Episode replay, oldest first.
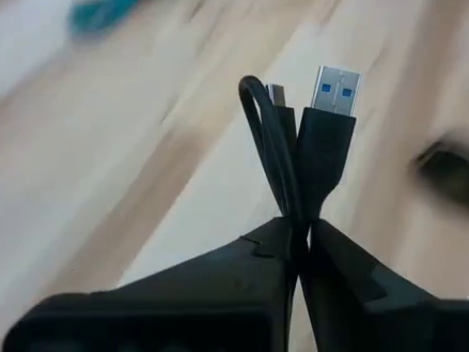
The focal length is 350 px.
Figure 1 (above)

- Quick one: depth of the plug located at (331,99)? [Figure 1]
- The plug located at (331,99) is at a depth of 0.110 m.
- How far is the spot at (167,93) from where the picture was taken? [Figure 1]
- Along the camera's viewing axis, the spot at (167,93) is 0.244 m out.
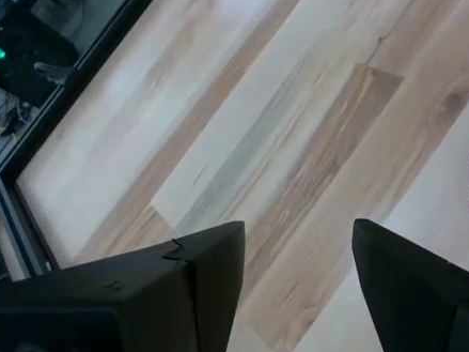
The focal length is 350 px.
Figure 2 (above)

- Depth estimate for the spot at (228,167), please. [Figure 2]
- The spot at (228,167) lies at roughly 0.287 m from the camera.
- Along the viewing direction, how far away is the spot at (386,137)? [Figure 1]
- The spot at (386,137) has a depth from the camera of 0.239 m.
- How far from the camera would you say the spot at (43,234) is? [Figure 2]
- From the lens, the spot at (43,234) is about 0.393 m away.
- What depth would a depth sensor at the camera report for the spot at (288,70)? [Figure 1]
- Looking through the camera, the spot at (288,70) is about 0.263 m away.
